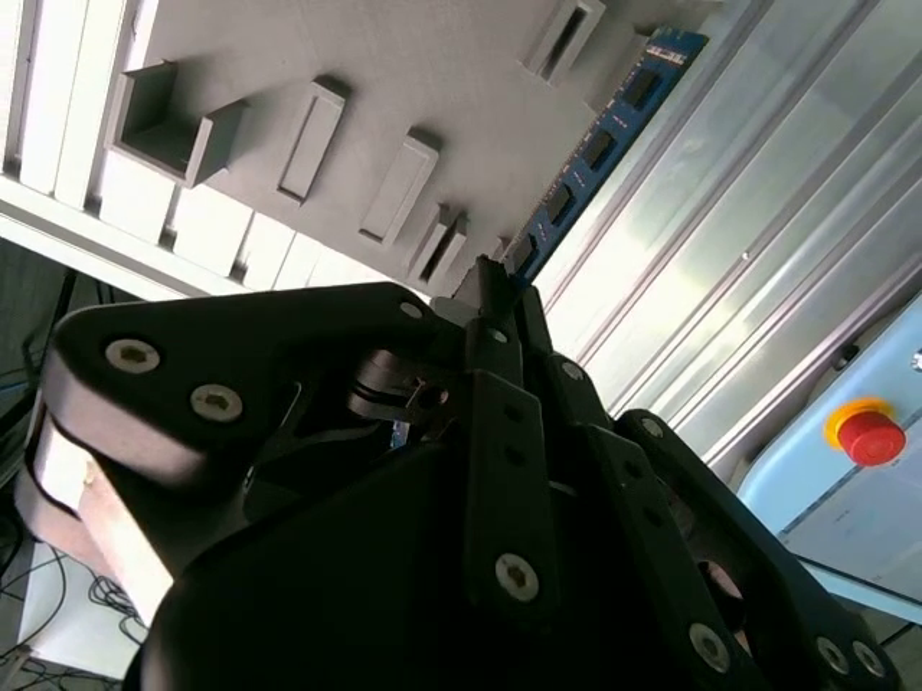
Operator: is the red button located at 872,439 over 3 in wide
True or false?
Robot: False
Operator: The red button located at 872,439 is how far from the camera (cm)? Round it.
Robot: 30 cm
